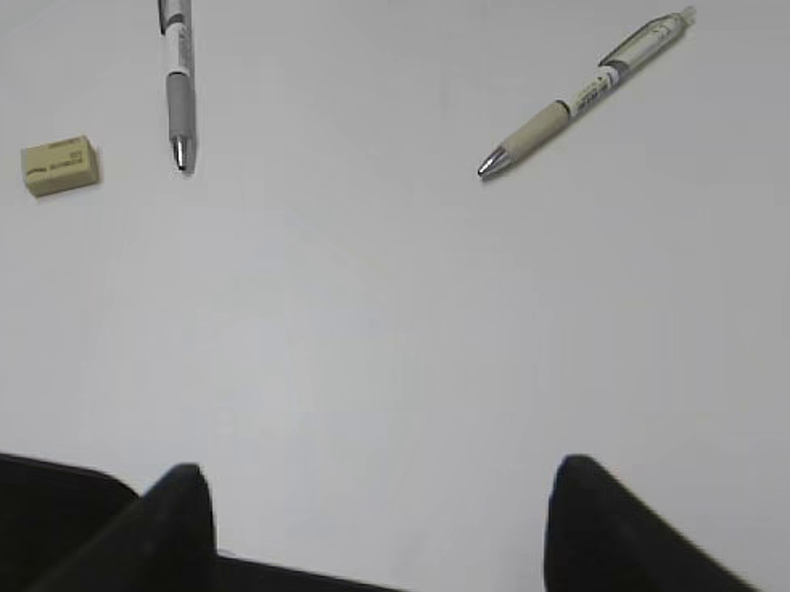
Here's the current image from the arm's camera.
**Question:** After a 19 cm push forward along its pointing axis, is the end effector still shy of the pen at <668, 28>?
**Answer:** Yes

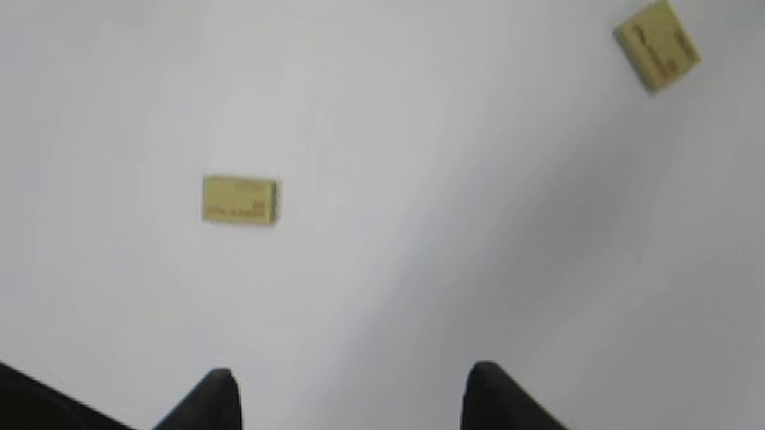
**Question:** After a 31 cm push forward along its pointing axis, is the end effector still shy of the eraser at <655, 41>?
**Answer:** No

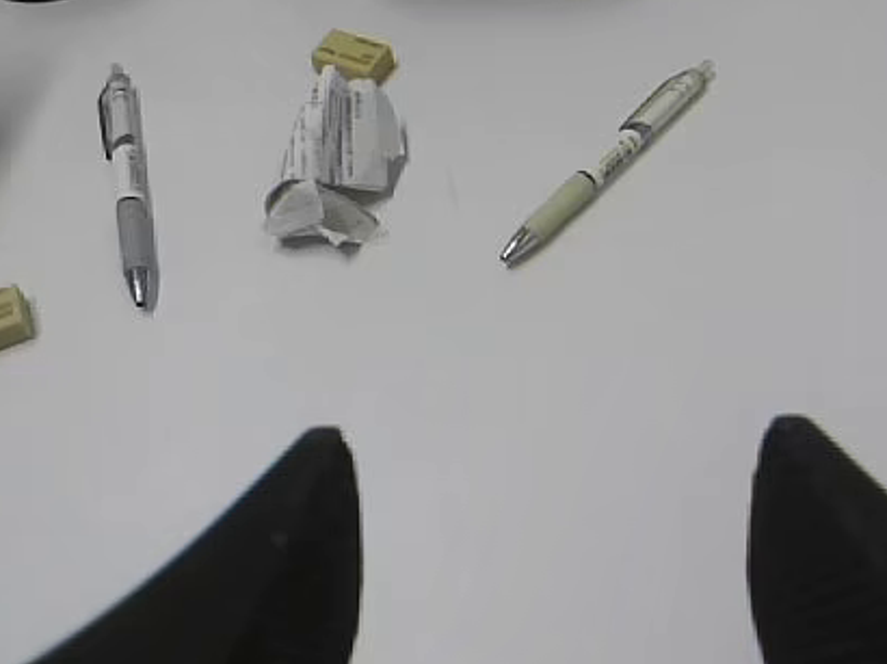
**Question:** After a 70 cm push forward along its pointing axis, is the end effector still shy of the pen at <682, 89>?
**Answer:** No

